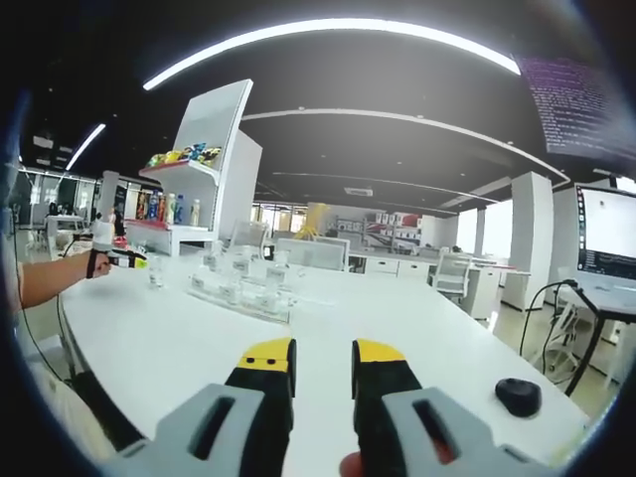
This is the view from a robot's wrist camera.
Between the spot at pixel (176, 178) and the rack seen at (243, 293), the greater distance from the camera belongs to the spot at pixel (176, 178).
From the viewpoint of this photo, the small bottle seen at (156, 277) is 18.3 in away.
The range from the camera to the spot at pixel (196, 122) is 51.1 in.
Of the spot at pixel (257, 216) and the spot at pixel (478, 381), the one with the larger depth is the spot at pixel (257, 216).
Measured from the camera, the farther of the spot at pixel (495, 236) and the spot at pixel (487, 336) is the spot at pixel (495, 236).
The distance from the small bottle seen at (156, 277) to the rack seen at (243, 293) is 11.7 in.
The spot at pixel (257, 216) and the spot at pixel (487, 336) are 218.1 in apart.
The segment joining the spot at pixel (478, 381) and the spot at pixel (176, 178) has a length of 68.8 in.
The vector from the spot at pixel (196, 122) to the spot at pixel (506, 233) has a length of 239.8 in.
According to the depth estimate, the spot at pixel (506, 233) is 147.3 in from the camera.
